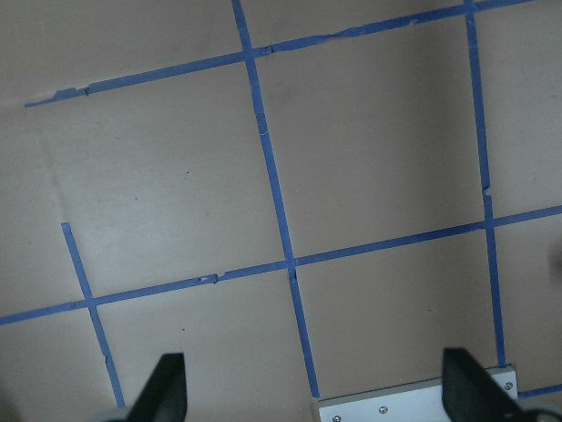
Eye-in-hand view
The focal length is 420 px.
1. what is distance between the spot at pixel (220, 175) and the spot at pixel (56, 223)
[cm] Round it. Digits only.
20
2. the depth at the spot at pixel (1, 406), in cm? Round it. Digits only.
54
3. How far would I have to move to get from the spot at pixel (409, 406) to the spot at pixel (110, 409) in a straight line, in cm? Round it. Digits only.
38
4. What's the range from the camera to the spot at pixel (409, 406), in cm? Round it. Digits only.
54
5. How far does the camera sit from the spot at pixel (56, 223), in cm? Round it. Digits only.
49
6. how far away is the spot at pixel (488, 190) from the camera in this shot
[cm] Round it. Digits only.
49
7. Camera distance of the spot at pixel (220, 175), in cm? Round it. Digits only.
48
